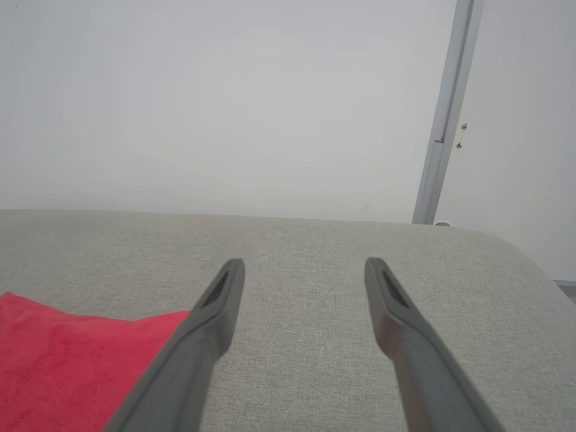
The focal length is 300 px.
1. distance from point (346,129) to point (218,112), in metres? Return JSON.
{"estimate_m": 0.254}
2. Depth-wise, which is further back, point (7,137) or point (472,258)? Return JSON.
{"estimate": "point (7,137)"}
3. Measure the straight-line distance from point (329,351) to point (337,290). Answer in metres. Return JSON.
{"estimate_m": 0.076}
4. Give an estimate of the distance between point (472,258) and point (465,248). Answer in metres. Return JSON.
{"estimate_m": 0.027}
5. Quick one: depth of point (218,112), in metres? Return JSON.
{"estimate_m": 0.587}
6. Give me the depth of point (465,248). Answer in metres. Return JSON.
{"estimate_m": 0.406}
